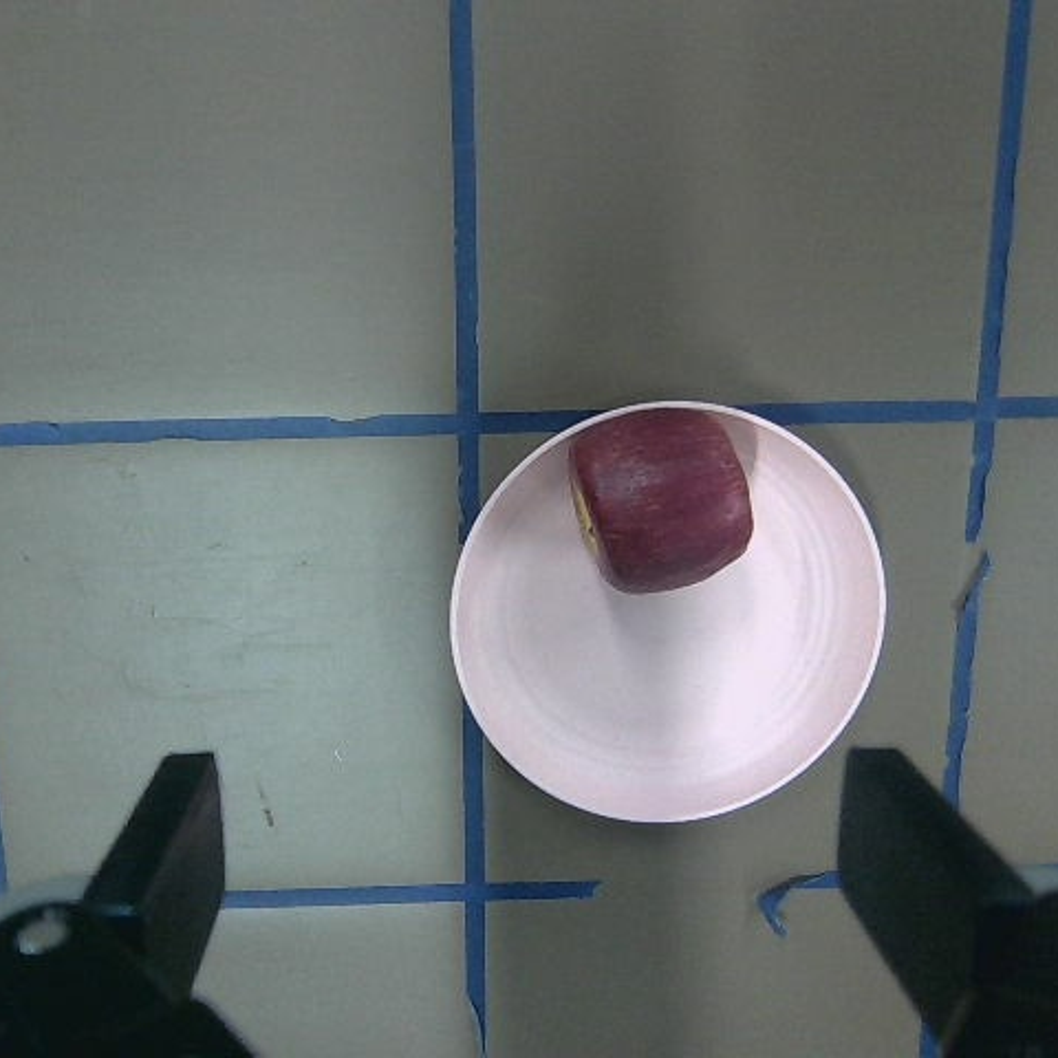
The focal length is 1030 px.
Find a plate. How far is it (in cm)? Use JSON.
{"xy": [668, 706], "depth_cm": 49.9}
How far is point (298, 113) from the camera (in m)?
0.45
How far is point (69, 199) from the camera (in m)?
0.45
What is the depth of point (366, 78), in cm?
44.4
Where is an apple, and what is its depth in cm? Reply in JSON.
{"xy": [660, 483], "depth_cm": 40.2}
